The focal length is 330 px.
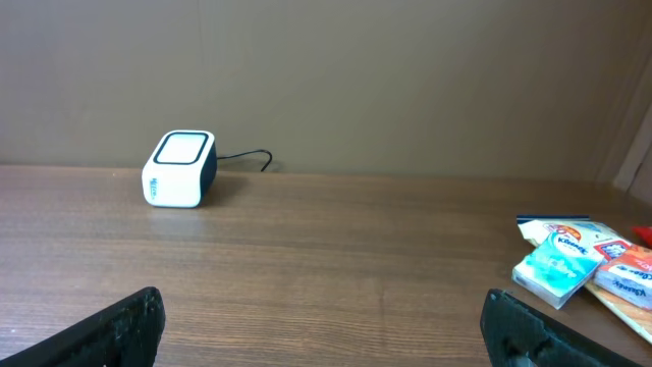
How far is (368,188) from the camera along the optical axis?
58.5cm

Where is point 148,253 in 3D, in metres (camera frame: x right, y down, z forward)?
(-0.216, 0.087, 0.406)

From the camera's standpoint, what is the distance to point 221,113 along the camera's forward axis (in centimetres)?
60.5

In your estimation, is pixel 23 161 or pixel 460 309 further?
pixel 23 161

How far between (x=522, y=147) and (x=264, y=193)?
0.483 metres

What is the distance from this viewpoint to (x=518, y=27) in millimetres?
532

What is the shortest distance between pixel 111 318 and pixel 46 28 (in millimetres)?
698

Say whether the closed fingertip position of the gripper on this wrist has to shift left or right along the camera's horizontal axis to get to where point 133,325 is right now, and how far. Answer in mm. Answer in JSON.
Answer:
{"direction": "left", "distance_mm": 46}

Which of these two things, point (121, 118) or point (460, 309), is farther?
point (121, 118)

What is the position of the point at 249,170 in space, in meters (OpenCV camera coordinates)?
(-0.145, -0.024, 0.650)

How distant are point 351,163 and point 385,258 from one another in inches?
10.37

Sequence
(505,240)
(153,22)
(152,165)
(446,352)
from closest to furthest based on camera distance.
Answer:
(446,352) < (505,240) < (152,165) < (153,22)

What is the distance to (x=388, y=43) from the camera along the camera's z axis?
0.546m

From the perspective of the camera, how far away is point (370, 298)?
0.349 m

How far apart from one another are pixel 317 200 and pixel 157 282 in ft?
0.862

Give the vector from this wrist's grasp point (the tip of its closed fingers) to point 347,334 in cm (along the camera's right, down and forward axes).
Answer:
(2.3, 10.6, 21.1)

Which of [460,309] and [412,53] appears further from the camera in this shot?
[412,53]

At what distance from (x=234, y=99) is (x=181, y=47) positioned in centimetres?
12.0

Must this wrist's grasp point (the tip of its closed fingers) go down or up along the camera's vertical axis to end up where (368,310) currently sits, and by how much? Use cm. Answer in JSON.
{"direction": "down", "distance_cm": 9.4}

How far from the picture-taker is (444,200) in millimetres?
552

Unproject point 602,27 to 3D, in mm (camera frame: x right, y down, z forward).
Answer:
(452, -251, 529)

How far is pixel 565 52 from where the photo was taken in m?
0.546

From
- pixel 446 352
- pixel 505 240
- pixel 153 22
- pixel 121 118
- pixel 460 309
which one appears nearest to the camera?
pixel 446 352

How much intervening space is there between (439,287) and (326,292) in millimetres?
125

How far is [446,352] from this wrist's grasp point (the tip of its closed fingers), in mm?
253

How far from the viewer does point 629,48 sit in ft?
1.777

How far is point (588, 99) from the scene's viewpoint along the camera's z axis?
0.576 m
